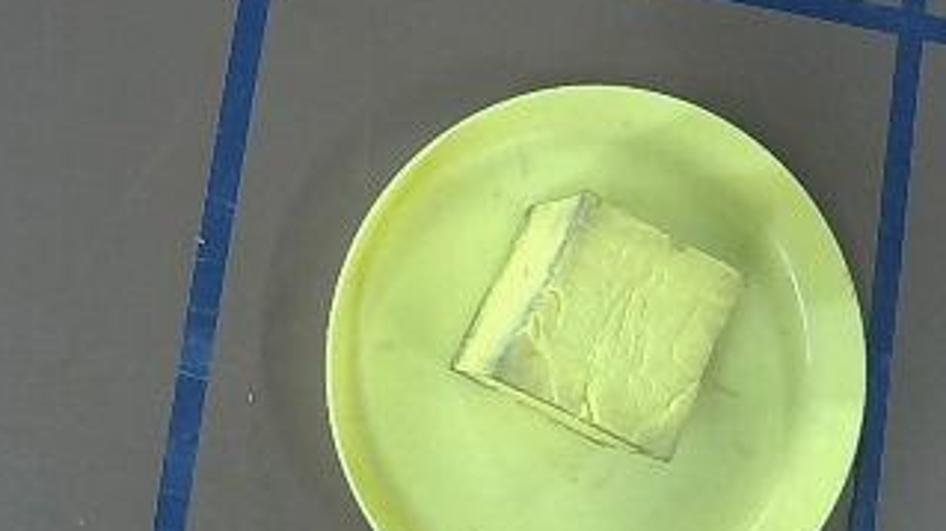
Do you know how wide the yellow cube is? 7.1cm
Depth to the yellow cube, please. 40.1cm
